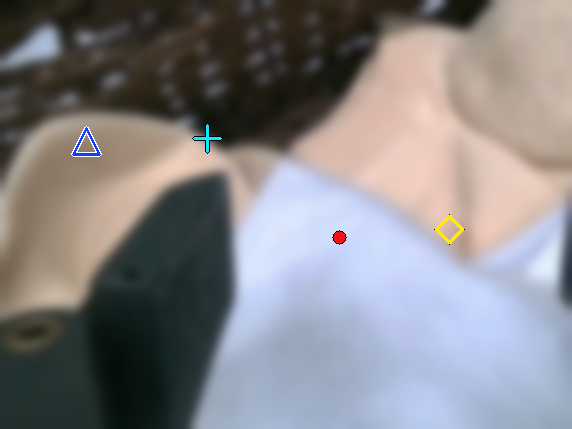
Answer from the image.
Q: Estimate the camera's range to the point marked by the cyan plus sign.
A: Around 18.9 cm.
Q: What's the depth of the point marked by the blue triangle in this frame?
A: The point marked by the blue triangle sits about 15.5 cm away.
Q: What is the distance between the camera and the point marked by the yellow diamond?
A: The depth is 16.2 cm.
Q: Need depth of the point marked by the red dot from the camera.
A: Roughly 13.8 cm.
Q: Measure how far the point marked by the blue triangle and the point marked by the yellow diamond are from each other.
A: ~9.8 cm
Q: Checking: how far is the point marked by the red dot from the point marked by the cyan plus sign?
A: Somewhere around 6.9 cm.
